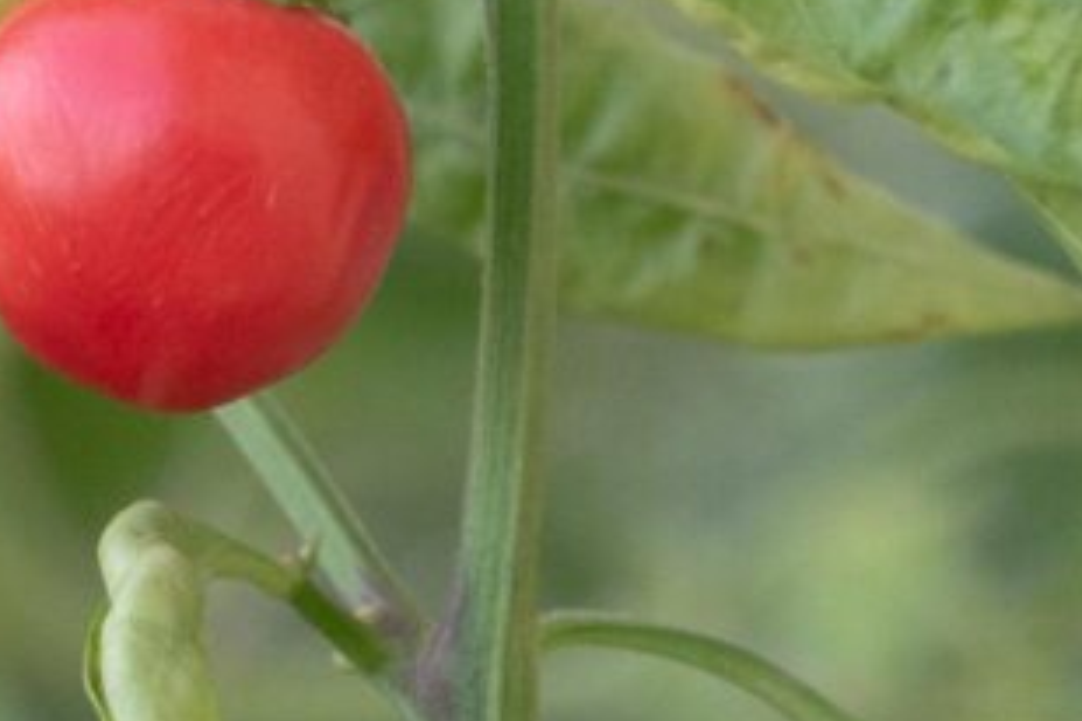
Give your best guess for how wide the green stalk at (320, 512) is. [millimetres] 3
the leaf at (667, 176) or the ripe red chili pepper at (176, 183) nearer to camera ripe red chili pepper
